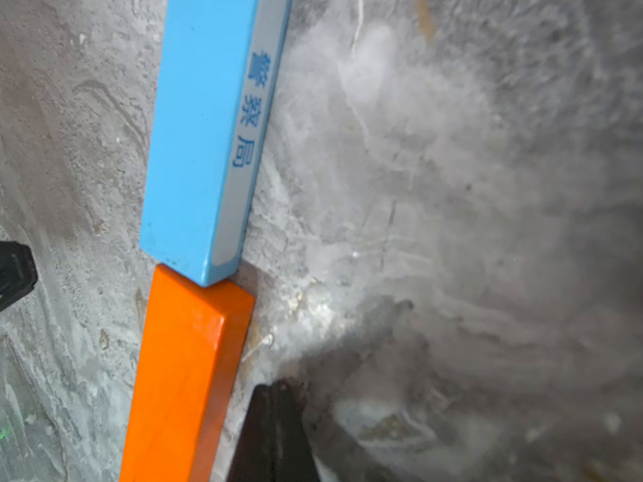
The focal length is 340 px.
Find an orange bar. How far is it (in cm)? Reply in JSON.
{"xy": [196, 323], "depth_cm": 9.2}
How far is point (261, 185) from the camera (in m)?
0.094
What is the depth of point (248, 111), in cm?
8.2
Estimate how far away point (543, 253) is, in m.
0.062
